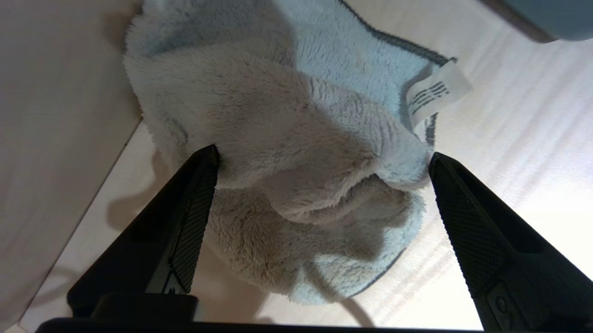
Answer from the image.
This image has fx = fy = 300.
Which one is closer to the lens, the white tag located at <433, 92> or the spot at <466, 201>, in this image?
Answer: Closer: the spot at <466, 201>
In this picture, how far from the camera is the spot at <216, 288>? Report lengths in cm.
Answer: Roughly 17.9 cm.
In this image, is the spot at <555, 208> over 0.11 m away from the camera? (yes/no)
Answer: Yes
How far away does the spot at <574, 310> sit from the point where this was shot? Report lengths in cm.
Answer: It's 6.1 cm away.
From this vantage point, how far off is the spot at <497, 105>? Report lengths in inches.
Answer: The camera is 6.2 in from the spot at <497, 105>.
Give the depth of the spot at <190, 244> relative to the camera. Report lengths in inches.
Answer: The depth is 3.5 in.
